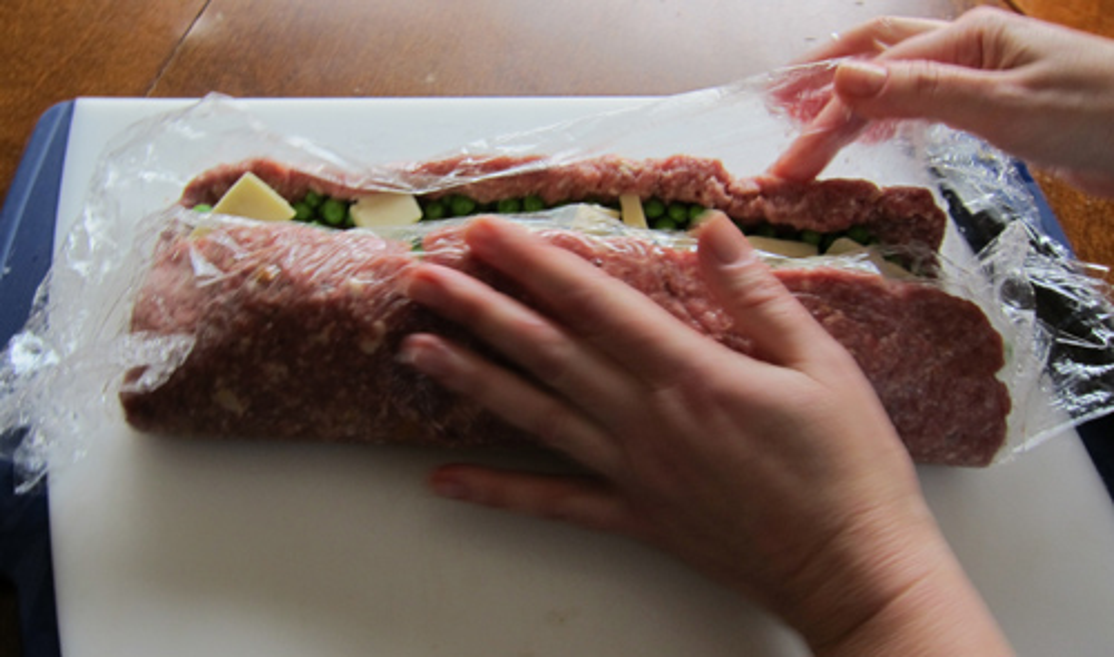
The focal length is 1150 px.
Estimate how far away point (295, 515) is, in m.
0.424
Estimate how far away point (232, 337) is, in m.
0.402
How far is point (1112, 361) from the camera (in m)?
0.442
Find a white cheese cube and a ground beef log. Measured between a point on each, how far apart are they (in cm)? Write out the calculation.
White cheese cube: pixel (255, 201), depth ≈ 42.1 cm
Ground beef log: pixel (355, 317), depth ≈ 39.9 cm
Offset across the image ≈ 5.9 cm
Depth offset = 42.1 − 39.9 = 2.2 cm
Distance = √(offset across the image² + depth offset²) = √(5.9² + 2.2²) = 6.3 cm
